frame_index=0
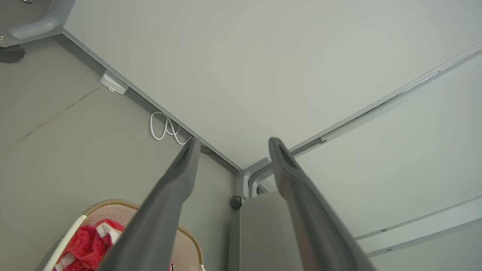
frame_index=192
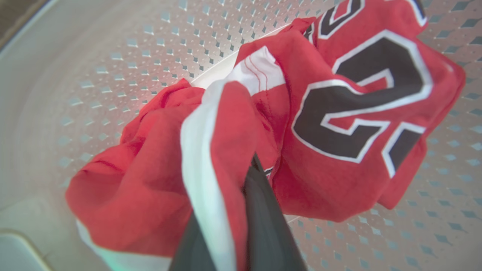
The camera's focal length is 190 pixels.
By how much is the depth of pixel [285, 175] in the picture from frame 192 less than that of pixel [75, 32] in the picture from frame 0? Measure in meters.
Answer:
0.413
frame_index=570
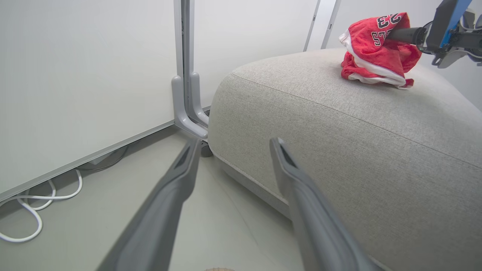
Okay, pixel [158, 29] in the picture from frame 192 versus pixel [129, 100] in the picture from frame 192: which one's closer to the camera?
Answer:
pixel [158, 29] in the picture from frame 192
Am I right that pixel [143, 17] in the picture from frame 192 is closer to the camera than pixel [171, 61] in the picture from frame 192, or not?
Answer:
Yes.
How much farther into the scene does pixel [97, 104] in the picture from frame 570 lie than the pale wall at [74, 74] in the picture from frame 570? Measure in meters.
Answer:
0.065
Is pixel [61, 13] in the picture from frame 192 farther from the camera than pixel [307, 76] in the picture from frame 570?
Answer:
No.
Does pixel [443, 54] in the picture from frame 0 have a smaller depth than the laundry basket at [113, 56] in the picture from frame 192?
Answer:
No.
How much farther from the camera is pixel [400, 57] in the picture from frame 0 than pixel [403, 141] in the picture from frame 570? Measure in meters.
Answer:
0.373
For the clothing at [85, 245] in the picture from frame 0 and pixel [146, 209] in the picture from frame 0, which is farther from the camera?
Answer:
clothing at [85, 245] in the picture from frame 0
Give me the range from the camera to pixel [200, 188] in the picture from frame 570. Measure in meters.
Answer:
0.543
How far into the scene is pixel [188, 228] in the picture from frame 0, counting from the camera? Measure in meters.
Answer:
0.634
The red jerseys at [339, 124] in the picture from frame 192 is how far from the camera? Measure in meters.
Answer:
0.086
